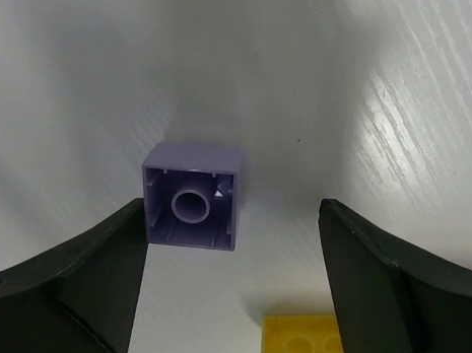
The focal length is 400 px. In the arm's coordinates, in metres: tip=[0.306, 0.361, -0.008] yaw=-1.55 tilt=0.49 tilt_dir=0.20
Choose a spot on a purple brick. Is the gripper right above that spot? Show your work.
Purple brick: pixel (191, 209)
Going straight down, the gripper lands at: (233, 207)
Error right in the image ≈ -0.013 m
Error up in the image ≈ 0.005 m
Image right, in the arm's axes = (cos(yaw), sin(yaw)) = (cos(-1.55), sin(-1.55)) = (0.021, -1.000)
Image up, in the arm's axes = (-sin(yaw), cos(yaw)) = (1.000, 0.021)
Move = error right * image right + error up * image up = -0.013 * (0.021, -1.000) + 0.005 * (1.000, 0.021) = (0.005, 0.013) m
Target = tip + move = (0.306, 0.361) + (0.005, 0.013) = (0.311, 0.374) m
Length of the move = sqrt(0.005^2 + 0.013^2) = 0.014 m
Lined up (within 0.02 m)? 0.014 < 0.02, so yes
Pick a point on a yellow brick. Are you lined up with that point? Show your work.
Yellow brick: pixel (305, 348)
Going straight down, the gripper lands at: (233, 207)
Error right in the image ≈ 0.030 m
Error up in the image ≈ -0.059 m
Image right, in the arm's axes = (cos(yaw), sin(yaw)) = (cos(-1.55), sin(-1.55)) = (0.021, -1.000)
Image up, in the arm's axes = (-sin(yaw), cos(yaw)) = (1.000, 0.021)
Move = error right * image right + error up * image up = 0.030 * (0.021, -1.000) + (-0.059) * (1.000, 0.021) = (-0.058, -0.031) m
Target = tip + move = (0.306, 0.361) + (-0.058, -0.031) = (0.248, 0.330) m
Length of the move = sqrt((-0.058)^2 + (-0.031)^2) = 0.066 m
Lined up (within 0.02 m)? 0.066 >= 0.02, so no
